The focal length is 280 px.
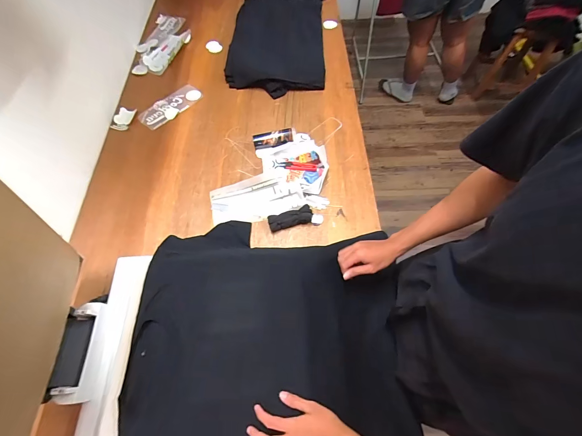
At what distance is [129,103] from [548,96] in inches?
51.96

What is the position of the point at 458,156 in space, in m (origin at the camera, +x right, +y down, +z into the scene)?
(1.135, -0.416, 1.897)

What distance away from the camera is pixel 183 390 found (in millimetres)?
538

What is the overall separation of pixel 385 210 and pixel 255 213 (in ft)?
3.65

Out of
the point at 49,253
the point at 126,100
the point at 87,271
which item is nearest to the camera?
the point at 49,253

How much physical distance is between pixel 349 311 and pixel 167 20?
147.7 cm

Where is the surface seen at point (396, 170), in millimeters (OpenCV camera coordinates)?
(702, -317, 1857)

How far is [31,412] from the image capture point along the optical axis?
52.5cm

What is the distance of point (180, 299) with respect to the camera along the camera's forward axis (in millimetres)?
608

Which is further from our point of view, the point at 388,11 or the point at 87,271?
the point at 388,11

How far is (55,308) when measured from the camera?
0.58 m

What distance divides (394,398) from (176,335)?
1.583ft

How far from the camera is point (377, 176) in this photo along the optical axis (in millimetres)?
1831

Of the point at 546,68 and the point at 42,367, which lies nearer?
the point at 42,367

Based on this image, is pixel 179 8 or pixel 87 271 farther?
pixel 179 8

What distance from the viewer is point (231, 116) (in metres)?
1.02

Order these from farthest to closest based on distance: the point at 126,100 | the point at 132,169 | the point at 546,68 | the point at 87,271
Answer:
1. the point at 546,68
2. the point at 126,100
3. the point at 132,169
4. the point at 87,271

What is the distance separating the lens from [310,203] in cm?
84.3

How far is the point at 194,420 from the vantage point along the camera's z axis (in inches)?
20.37

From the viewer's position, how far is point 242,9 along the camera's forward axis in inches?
48.56

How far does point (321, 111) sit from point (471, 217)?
67.2cm

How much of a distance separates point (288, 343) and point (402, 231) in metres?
0.34

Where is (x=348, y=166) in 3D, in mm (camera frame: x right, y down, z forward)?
(186, -168, 907)
